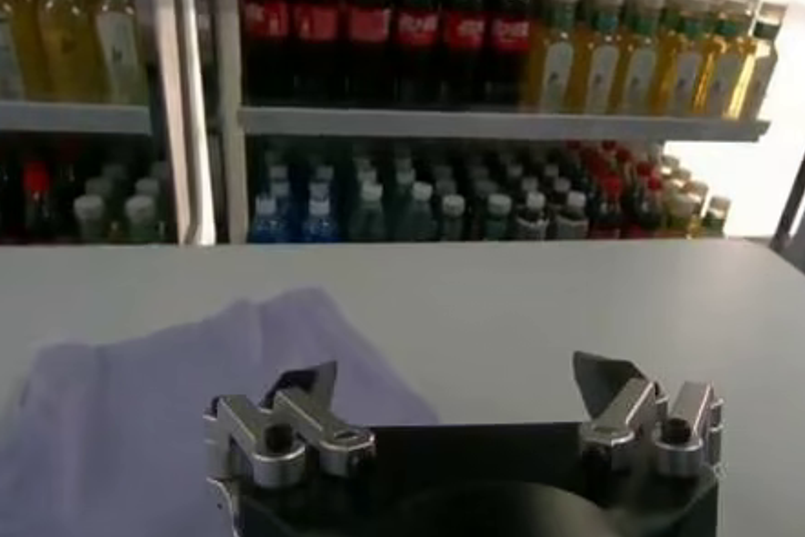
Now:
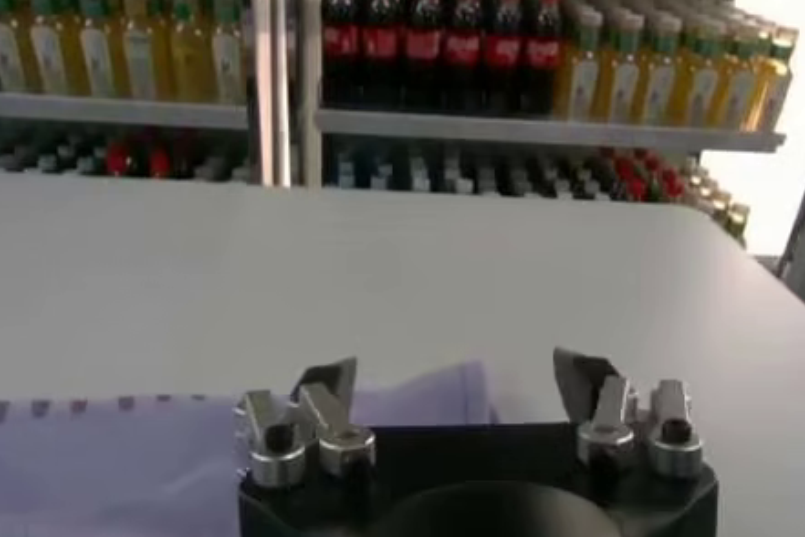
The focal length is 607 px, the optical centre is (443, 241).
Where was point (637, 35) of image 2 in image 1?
[617, 13]
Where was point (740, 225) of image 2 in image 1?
[720, 220]
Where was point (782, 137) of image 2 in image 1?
[765, 125]
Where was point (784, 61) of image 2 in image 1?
[769, 41]
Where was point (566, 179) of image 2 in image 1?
[533, 177]
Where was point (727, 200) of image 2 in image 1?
[703, 192]
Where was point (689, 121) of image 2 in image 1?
[669, 109]
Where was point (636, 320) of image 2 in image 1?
[788, 463]
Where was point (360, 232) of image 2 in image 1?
[338, 326]
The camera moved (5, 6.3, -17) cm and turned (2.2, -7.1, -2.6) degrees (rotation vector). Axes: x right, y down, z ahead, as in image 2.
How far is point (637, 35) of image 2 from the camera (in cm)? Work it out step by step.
In image 1: (617, 13)
Lens distortion: small
Without the rotation = (617, 13) rotated by (-2.2, 7.1, 2.6) degrees = (709, 40)
Disparity in x = 709 - 637 = 72 px
Pixels from centre = 709 - 443 = 266 px
Depth = (focal length * move right - pixels from centre * move ahead) / disparity = (607 * 5 - 266 * (-17)) / 72 = (3035 - (-4522)) / 72 = 7557 / 72 = 105.0 cm
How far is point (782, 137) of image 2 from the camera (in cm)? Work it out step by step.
In image 1: (765, 125)
Lens distortion: small
Without the rotation = (765, 125) rotated by (-2.2, 7.1, 2.6) degrees = (871, 158)
Disparity in x = 871 - 782 = 89 px
Pixels from centre = 871 - 443 = 428 px
Depth = (focal length * move right - pixels from centre * move ahead) / disparity = (607 * 5 - 428 * (-17)) / 89 = (3035 - (-7276)) / 89 = 10311 / 89 = 115.9 cm
